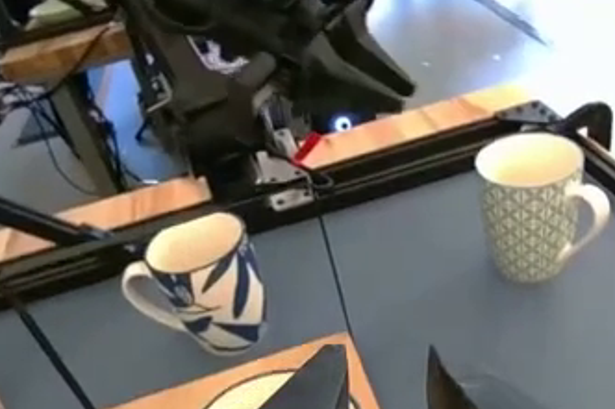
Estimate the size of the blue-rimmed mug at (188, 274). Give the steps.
Actual span ≈ 11.3 cm
Edges: (173, 225), (214, 352)
Apparent span = √((214 − 173)² + (352 − 225)²) = 133 px
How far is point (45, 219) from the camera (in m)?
0.618
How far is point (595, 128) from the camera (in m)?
0.677
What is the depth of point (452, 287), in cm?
54.3
